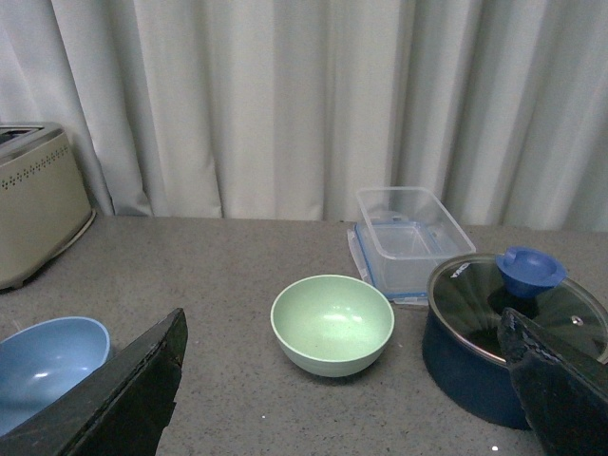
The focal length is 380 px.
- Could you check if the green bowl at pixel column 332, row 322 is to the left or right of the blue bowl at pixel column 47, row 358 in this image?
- right
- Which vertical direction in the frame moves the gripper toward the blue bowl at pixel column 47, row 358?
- down
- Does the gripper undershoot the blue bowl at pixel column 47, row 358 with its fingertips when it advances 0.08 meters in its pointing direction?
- yes
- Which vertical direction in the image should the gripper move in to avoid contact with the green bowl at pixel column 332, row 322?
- up
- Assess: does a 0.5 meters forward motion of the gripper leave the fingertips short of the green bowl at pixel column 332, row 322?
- no
